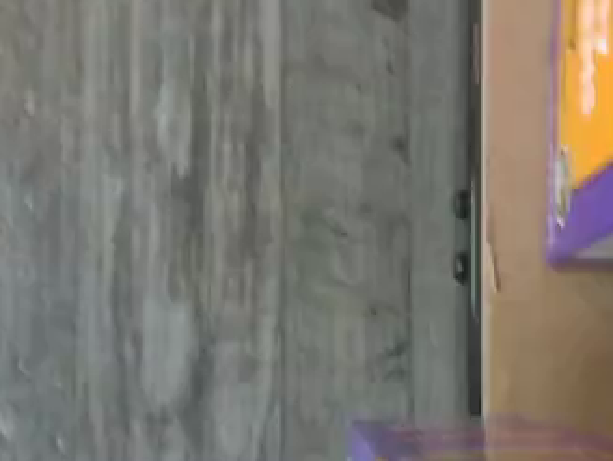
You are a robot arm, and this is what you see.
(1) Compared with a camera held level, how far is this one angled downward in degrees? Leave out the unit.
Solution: 82
